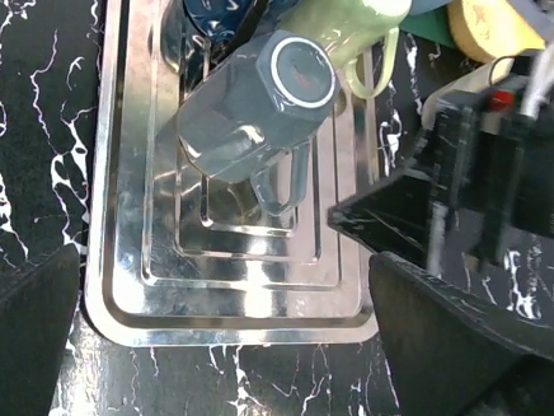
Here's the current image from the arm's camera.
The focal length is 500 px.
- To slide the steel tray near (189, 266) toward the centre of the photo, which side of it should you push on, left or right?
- left
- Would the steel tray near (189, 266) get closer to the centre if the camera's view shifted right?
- no
